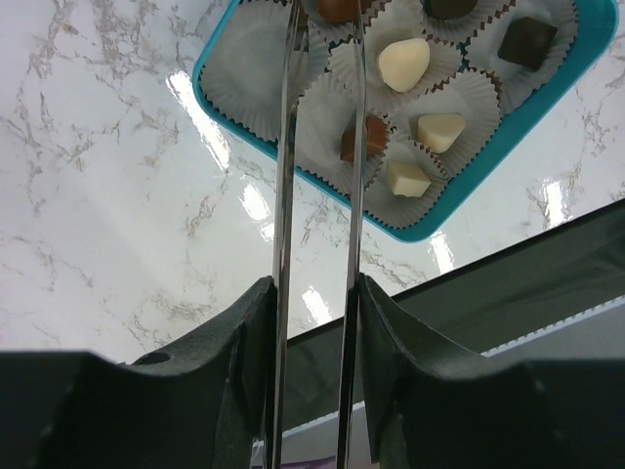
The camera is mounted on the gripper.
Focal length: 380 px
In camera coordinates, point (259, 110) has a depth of 10.1 inches.
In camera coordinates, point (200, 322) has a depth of 13.9 inches.
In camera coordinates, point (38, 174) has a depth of 10.6 inches.
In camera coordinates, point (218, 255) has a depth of 12.6 inches.
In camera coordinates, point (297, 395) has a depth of 16.2 inches.
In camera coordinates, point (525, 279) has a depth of 14.7 inches.
